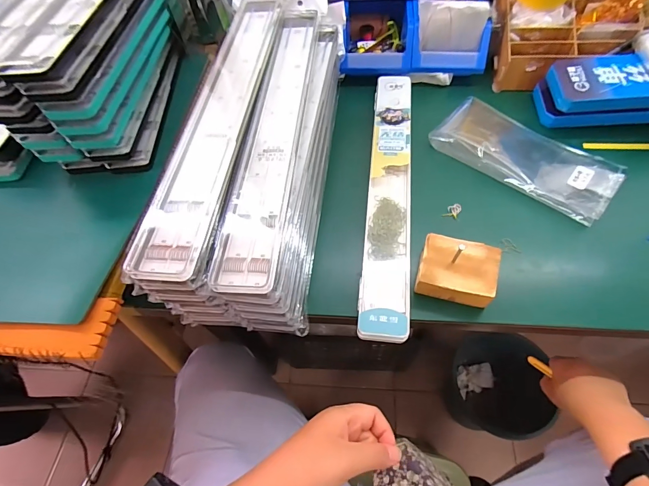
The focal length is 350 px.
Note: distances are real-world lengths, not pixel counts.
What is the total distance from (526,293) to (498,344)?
24.19 inches

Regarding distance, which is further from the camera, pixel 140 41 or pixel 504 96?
pixel 504 96

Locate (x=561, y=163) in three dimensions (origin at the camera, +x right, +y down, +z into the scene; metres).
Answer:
(0.337, -0.112, 0.490)

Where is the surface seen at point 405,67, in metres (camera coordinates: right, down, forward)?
(0.138, -0.294, 0.595)

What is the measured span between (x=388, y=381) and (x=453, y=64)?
82.1cm

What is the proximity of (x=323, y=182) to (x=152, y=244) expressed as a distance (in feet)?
0.811

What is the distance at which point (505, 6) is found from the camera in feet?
1.861

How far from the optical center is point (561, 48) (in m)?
0.548

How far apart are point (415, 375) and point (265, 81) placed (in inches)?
33.97

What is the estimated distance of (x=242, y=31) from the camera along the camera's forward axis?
0.495 meters

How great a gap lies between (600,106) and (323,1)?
1.411ft

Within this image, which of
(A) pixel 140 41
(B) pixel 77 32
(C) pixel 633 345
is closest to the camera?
(B) pixel 77 32

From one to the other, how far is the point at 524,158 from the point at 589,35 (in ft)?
0.747

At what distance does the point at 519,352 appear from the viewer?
2.986ft

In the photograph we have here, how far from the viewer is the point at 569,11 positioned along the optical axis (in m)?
0.546

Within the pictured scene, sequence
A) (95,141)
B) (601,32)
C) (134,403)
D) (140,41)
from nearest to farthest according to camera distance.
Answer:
(95,141)
(140,41)
(601,32)
(134,403)

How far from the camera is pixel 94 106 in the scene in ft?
1.301

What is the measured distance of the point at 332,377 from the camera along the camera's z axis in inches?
41.73

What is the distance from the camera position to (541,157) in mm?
501

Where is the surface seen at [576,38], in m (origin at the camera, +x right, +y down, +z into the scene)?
(0.391, -0.315, 0.541)

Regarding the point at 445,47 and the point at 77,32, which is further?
the point at 445,47

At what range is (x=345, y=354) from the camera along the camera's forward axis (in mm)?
940

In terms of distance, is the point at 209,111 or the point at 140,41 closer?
the point at 209,111
